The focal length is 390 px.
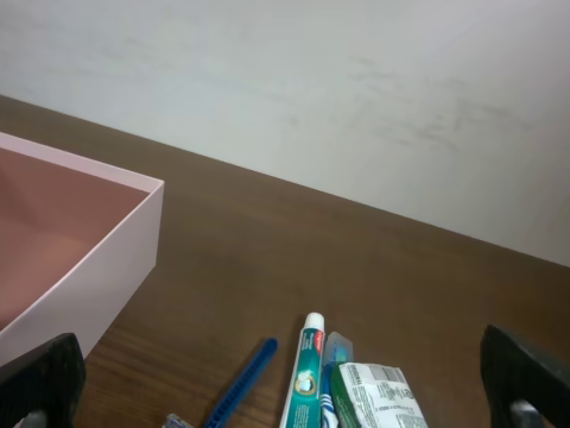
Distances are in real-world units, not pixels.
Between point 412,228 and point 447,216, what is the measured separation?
6.3cm

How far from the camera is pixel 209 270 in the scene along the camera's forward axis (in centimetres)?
38.9

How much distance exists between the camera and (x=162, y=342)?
298 mm

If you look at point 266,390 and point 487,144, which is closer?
point 266,390

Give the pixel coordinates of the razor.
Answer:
[241,383]

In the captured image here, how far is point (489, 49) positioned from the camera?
19.62 inches

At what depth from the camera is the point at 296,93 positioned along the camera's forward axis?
0.568m

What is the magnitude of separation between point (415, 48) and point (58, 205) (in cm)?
46.6

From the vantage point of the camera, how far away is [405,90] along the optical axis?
53.9 cm

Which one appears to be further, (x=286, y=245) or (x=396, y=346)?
(x=286, y=245)

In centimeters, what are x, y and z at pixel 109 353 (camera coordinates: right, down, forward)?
(-12.9, 10.3, 27.7)

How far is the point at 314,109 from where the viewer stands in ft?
1.882

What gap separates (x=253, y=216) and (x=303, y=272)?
0.379ft

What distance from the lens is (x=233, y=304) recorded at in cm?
35.5

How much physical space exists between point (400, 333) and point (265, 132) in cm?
36.0

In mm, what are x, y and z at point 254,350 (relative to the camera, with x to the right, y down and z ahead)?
(-25, 112, 317)

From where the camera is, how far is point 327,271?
1.448 ft

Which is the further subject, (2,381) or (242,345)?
(242,345)
